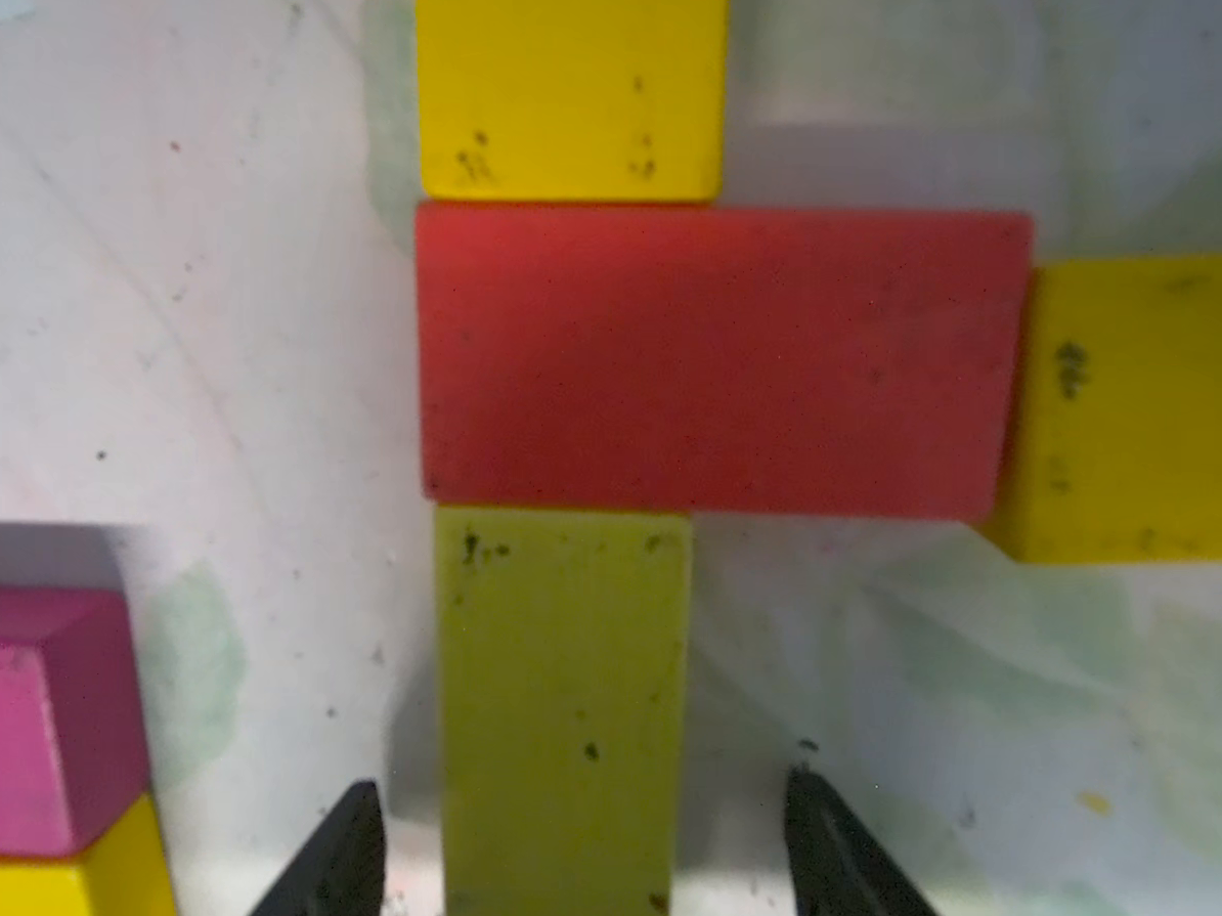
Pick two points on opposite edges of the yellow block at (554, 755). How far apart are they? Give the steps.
Physical size ≈ 2.8 cm
Edge pixels: (441, 755), (681, 755)
Size in the image = 681 - 441 = 240 px
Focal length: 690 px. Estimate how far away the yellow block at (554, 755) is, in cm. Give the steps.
Depth = focal length * physical size / size in the image = 690 * 2.8 / 240 = 8.0 cm
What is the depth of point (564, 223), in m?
0.067
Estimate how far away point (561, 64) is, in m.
0.065
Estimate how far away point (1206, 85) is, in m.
0.075
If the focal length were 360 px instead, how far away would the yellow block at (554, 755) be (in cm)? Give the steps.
Depth = focal length * physical size / size in the image = 360 * 2.8 / 240 = 4.2 cm
